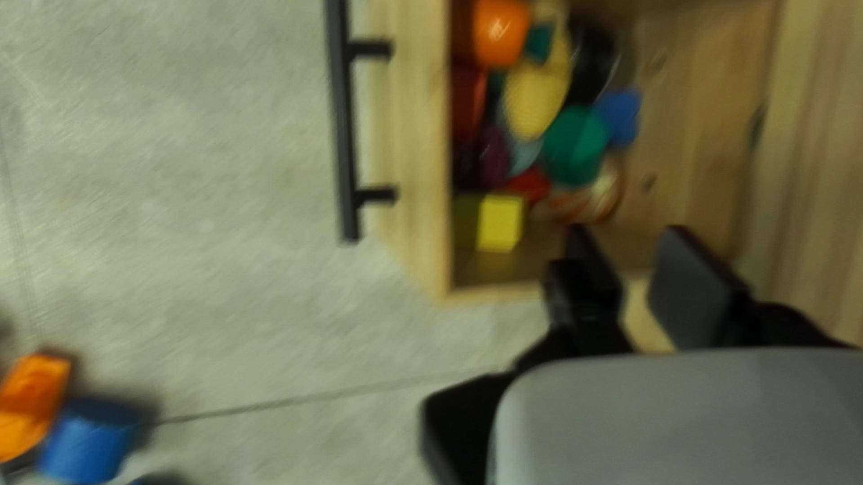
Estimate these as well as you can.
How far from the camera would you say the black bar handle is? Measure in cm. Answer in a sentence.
The distance between the lens and the black bar handle is 24.2 cm.
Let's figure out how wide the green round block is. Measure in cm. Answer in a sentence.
Measured across, the green round block comes to 3.9 cm.
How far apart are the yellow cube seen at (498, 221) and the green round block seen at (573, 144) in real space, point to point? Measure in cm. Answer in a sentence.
Going straight from the yellow cube to the green round block covers 6.7 cm.
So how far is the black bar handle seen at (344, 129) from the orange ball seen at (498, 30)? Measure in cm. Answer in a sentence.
The straight-line distance between the black bar handle and the orange ball is 9.2 cm.
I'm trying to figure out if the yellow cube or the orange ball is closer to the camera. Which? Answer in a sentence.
Checking the yellow cube against the orange ball, the one with less depth is the orange ball.
